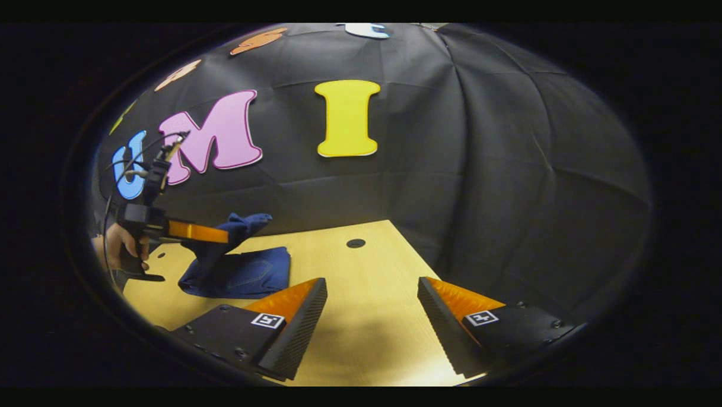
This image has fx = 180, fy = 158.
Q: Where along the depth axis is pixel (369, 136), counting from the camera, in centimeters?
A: Approximately 43.2 centimeters.
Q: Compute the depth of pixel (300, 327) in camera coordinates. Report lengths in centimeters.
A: 6.8 centimeters.
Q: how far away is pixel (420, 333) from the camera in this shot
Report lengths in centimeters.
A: Estimated at 18.2 centimeters.
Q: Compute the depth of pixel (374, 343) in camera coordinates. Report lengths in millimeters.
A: About 177 millimeters.
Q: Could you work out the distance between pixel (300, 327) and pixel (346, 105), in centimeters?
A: 46.0 centimeters or so.
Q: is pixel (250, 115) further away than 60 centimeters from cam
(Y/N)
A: N.
